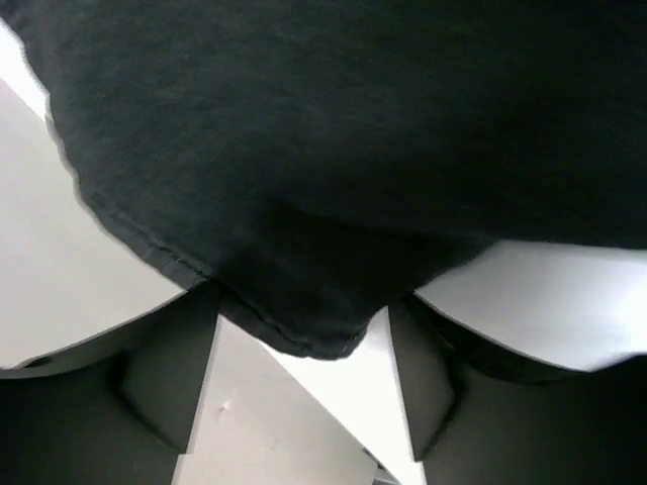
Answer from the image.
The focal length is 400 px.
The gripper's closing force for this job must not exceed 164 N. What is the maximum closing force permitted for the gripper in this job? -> The maximum permitted closing force is 164 N.
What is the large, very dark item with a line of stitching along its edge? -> A piece of dark fabric
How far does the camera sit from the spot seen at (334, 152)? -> 10.2 centimeters, roughly.
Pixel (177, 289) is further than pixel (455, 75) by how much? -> About 17.4 centimeters further away.
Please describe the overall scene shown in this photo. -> A large piece of dark fabric with a stitched edge fills the upper part of the view and comes down to a corner between two dark gripper fingers. Behind it are pale grey and white surfaces, with a bright area on the right.
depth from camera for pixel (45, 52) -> Somewhere near 11.7 centimeters.
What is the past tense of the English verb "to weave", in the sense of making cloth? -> Wove
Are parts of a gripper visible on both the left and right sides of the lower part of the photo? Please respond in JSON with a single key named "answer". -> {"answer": "yes"}
